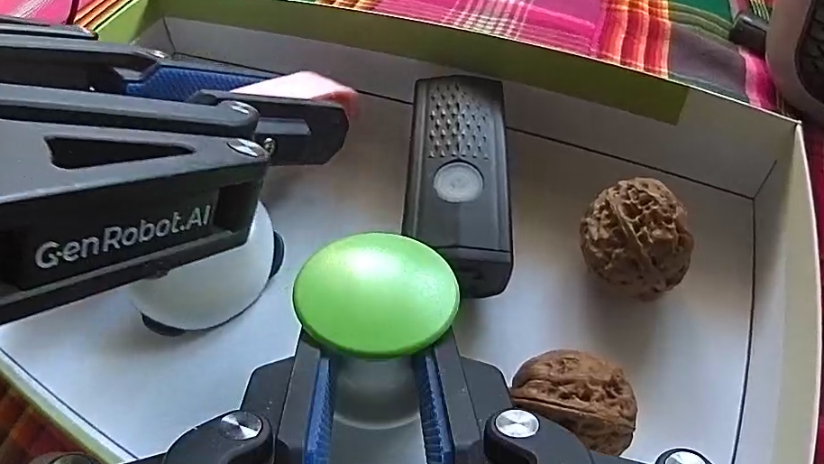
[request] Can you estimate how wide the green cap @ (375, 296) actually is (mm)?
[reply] 33 millimeters or so.
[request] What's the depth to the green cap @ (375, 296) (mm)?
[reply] Close to 106 millimeters.
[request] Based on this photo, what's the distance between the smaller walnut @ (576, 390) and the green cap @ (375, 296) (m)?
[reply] 0.044 meters
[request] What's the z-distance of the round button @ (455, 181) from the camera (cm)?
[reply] 13.8 centimeters.
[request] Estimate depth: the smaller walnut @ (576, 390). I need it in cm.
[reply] The depth is 9.8 centimeters.
